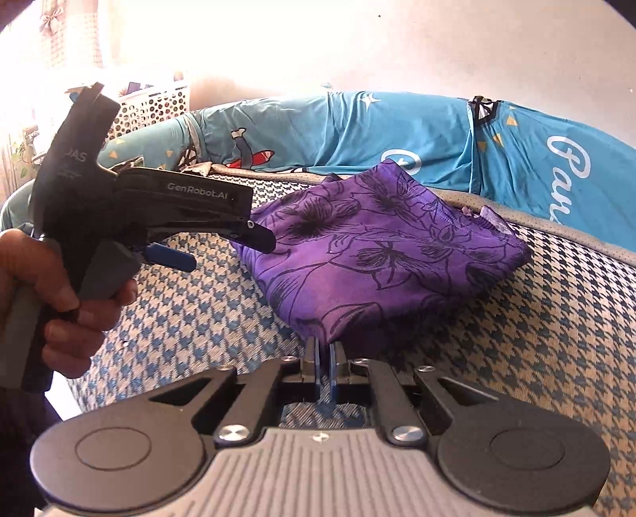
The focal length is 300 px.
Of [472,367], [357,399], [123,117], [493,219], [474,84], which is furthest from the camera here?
[123,117]

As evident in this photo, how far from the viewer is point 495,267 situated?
233mm

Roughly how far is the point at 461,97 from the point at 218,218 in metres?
0.52

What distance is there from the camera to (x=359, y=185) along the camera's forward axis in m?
0.37

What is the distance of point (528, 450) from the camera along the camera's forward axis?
0.04 metres

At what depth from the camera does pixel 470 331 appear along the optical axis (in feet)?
0.80

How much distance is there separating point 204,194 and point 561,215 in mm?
492

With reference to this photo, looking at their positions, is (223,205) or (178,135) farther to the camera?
(178,135)

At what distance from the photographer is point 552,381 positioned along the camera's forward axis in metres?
0.18

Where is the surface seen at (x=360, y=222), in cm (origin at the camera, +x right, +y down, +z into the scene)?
(4.4, -5.9, 31.5)

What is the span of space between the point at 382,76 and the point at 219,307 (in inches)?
20.89

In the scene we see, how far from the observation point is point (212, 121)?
2.195 feet

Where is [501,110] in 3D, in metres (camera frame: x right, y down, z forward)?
(0.293, -0.267, 0.357)

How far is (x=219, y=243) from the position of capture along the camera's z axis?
404mm

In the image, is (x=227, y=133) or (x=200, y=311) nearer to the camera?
(x=200, y=311)

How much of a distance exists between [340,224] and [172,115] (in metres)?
0.72

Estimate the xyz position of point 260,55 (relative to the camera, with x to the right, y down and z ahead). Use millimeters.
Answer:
(-150, -564, 593)

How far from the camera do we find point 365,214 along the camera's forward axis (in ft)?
1.06

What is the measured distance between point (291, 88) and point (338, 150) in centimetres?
25.4

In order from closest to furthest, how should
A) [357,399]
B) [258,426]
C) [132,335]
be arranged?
[258,426] < [357,399] < [132,335]

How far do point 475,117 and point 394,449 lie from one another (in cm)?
49.1

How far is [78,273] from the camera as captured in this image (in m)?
0.13

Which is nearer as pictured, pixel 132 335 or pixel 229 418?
pixel 229 418
